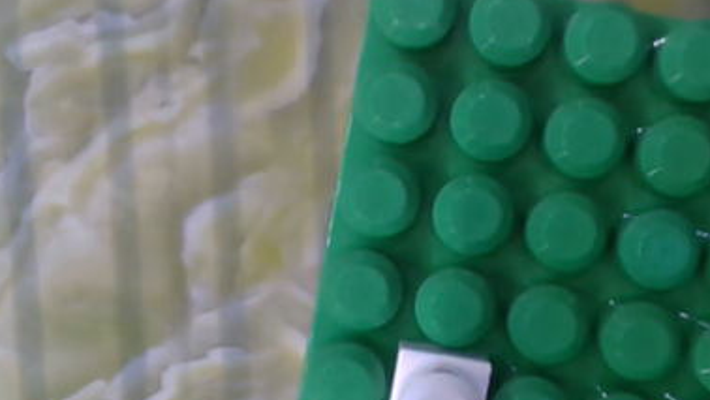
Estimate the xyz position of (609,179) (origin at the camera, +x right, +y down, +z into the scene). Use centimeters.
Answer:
(8.5, -0.7, 27.8)

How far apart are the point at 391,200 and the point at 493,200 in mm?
33

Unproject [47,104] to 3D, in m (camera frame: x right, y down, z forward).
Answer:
(-0.119, -0.037, 0.345)

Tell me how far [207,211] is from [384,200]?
9.7 centimetres

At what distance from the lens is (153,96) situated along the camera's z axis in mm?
343

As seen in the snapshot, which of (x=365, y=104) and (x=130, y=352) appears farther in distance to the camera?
(x=130, y=352)

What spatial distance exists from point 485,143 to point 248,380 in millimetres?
144

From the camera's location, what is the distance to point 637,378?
0.900 feet

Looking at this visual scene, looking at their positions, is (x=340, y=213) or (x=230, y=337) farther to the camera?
(x=230, y=337)

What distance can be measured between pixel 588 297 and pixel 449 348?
0.050 metres

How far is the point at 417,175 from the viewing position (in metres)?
0.282

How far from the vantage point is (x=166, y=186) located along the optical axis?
0.344m

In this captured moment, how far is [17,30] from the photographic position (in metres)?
0.345

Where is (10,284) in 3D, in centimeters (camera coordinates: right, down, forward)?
(-13.6, 3.4, 34.7)

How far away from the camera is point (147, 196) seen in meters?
0.344

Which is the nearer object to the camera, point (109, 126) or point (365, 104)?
point (365, 104)

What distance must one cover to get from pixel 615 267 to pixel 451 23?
0.319 ft

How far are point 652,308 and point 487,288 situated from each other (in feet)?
0.181

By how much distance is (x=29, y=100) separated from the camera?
0.345 m

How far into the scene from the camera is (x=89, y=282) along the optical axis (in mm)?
346

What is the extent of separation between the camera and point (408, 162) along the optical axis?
28.2 cm
